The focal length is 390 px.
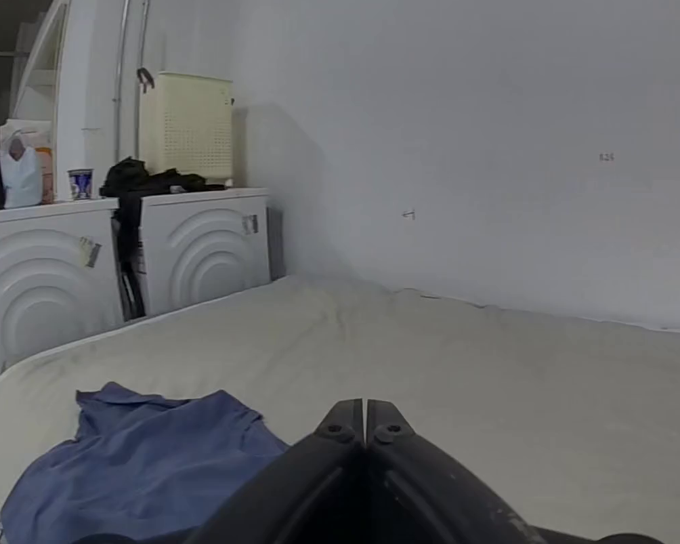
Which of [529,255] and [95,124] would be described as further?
[95,124]

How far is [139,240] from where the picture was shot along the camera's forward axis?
3.739ft

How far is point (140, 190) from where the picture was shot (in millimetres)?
1187

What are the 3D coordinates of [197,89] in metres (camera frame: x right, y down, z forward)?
(-0.624, -0.764, 1.450)

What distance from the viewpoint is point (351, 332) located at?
0.92 metres

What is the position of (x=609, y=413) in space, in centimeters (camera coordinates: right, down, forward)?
(43.1, 24.3, 50.0)

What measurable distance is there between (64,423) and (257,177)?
4.682 ft

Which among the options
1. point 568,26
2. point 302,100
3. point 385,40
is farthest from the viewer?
point 302,100

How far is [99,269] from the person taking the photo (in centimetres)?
103.6

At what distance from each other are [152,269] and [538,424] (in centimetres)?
115.8

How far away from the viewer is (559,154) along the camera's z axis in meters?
0.94

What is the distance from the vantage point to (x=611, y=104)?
0.81 meters

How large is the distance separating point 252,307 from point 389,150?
707 millimetres

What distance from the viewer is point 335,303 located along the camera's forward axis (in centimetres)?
112.9

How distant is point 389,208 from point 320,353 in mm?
694

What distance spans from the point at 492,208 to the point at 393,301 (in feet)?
1.36

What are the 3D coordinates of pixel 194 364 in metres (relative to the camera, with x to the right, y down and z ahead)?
(-0.305, 0.195, 0.758)

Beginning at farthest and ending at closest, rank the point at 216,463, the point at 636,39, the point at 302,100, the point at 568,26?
the point at 302,100 > the point at 568,26 > the point at 636,39 > the point at 216,463

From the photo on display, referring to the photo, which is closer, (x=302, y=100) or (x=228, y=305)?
(x=228, y=305)

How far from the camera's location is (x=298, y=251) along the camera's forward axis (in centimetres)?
167.1

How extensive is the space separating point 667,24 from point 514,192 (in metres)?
0.71

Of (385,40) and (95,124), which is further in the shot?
(95,124)

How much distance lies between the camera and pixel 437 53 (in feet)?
3.60
